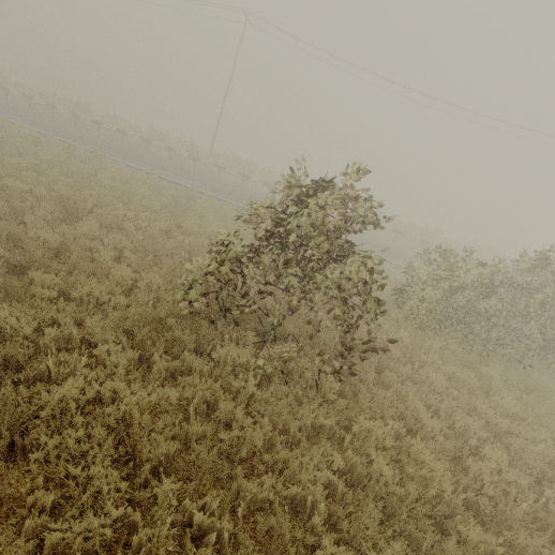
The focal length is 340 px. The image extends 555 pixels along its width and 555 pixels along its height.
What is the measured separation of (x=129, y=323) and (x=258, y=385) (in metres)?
2.45

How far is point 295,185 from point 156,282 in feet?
12.0

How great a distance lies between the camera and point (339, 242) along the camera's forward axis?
237 inches

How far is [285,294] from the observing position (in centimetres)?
857

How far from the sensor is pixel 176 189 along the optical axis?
16.4m

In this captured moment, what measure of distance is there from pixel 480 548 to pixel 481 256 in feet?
98.2

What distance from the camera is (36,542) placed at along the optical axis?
2852 mm

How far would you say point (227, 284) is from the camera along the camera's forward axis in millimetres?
6387

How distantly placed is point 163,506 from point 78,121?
33.1 meters

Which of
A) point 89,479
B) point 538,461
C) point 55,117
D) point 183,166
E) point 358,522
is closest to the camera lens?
point 89,479

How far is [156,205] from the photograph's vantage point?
41.3 ft

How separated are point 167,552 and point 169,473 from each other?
0.87 m

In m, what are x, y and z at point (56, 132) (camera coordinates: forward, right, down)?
(20.39, -13.19, -8.59)

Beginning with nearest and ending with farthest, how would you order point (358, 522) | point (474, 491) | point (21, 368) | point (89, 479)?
1. point (89, 479)
2. point (358, 522)
3. point (21, 368)
4. point (474, 491)

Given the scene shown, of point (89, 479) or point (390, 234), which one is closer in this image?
point (89, 479)

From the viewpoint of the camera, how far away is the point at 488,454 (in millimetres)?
5556

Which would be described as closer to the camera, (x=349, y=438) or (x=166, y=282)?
(x=349, y=438)

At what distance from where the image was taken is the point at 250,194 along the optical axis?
890 inches

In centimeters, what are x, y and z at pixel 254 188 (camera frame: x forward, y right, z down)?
(2804, -192, -717)

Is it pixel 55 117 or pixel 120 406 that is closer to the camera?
pixel 120 406

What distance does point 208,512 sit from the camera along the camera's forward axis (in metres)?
3.46
